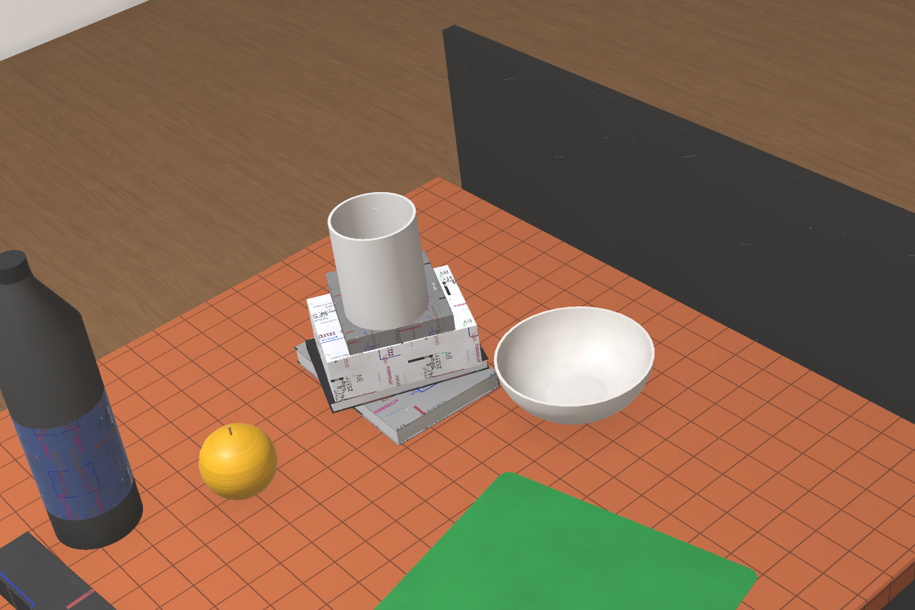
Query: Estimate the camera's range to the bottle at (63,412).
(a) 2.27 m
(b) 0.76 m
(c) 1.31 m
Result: (c) 1.31 m
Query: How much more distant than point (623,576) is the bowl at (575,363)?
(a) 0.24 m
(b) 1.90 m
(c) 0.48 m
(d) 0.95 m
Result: (a) 0.24 m
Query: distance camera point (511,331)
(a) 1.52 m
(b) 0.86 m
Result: (a) 1.52 m
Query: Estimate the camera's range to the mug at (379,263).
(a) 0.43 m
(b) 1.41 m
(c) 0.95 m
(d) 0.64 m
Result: (b) 1.41 m
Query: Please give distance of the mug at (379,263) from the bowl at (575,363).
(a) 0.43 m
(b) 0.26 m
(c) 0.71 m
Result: (b) 0.26 m
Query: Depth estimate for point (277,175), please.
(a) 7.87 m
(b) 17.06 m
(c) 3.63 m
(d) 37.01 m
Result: (c) 3.63 m
